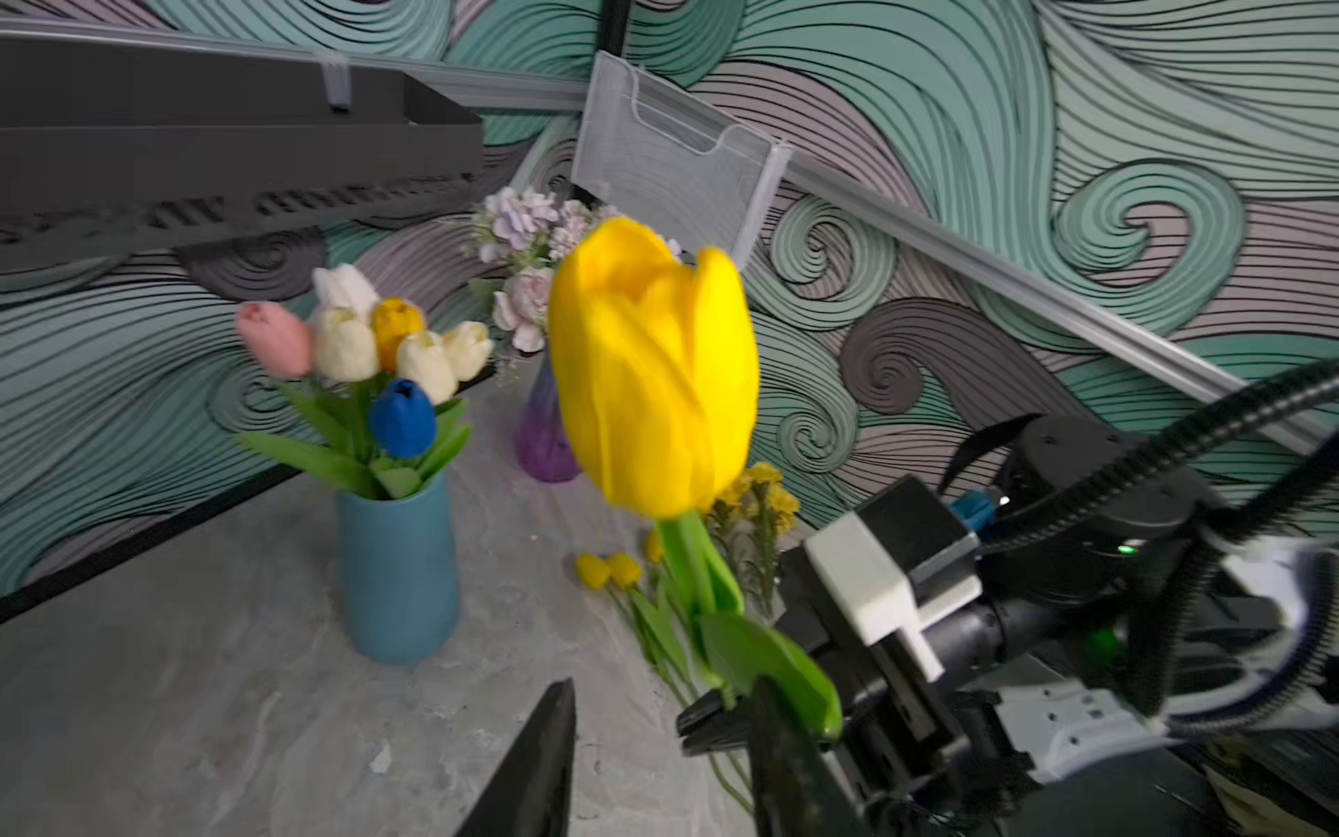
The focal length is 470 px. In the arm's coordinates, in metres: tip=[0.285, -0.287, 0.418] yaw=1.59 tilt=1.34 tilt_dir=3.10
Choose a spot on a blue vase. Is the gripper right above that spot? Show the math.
Blue vase: pixel (397, 565)
Spot straight below the gripper: below the picture
Error right in the picture ≈ -0.139 m
Error up in the picture ≈ 0.167 m
Picture right, in the arm's axes = (cos(yaw), sin(yaw)) = (cos(1.59), sin(1.59)) = (-0.019, 1.000)
Picture up, in the arm's axes = (-sin(yaw), cos(yaw)) = (-1.000, -0.019)
Move = error right × picture right + error up × picture up = -0.139 × (-0.019, 1.000) + 0.167 × (-1.000, -0.019) = (-0.164, -0.142) m
New position = tip + move = (0.285, -0.287) + (-0.164, -0.142) = (0.121, -0.429) m
Distance to move = √((-0.164)² + (-0.142)²) = 0.217 m
Lined up (within 0.02 m)? 0.217 ≥ 0.02, so no
